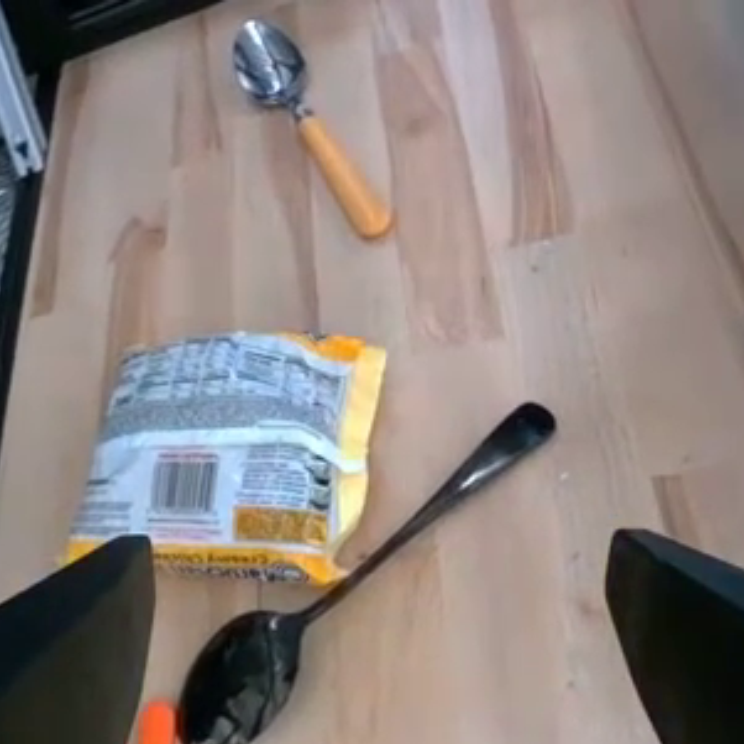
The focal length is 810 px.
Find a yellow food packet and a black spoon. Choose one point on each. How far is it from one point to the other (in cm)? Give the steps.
Yellow food packet: at (228, 458), depth: about 33.4 cm
Black spoon: at (245, 683), depth: about 32.0 cm
Gap across the image: about 8.9 cm
Depth gap = 33.4 - 32.0 = 1.4 cm
Total distance = sqrt(gap across the image^2 + depth gap^2) = sqrt(8.9^2 + 1.4^2) = 9.0 cm
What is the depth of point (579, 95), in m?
0.415
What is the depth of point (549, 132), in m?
0.409
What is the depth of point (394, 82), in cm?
46.6
